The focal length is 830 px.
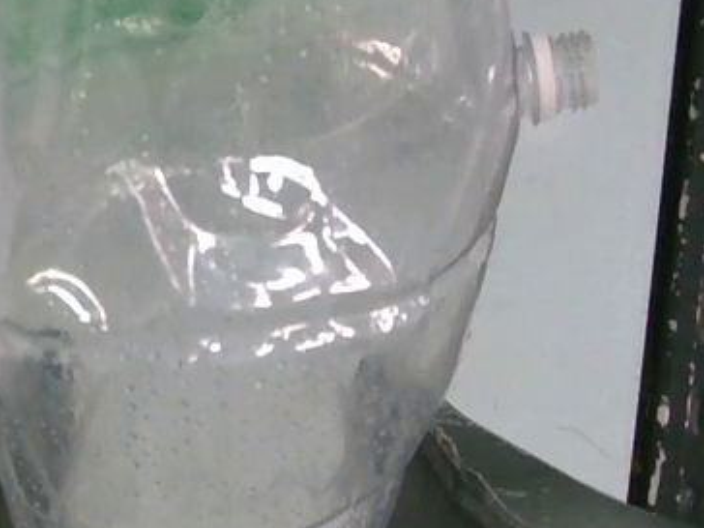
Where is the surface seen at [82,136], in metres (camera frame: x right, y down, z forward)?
(-0.039, -0.018, 0.115)

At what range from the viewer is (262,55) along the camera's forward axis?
0.403 feet

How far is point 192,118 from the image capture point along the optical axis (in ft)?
0.389

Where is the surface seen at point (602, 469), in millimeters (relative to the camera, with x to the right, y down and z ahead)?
(89, 74, 315)

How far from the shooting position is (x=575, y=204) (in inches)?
12.96

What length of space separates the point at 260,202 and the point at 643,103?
24.8 cm

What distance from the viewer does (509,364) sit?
32.3cm

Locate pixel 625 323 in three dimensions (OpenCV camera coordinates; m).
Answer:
(0.099, 0.022, 0.322)

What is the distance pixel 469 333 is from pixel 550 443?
0.162ft

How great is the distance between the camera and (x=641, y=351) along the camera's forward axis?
32.0 cm

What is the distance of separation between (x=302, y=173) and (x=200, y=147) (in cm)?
1.7

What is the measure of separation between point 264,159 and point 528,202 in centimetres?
22.2

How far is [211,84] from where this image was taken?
0.119 metres

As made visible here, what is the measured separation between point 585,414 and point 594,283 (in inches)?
1.92

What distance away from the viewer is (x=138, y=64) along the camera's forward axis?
0.377ft

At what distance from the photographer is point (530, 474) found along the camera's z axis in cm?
9.2

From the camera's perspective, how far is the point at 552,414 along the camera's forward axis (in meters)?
0.319
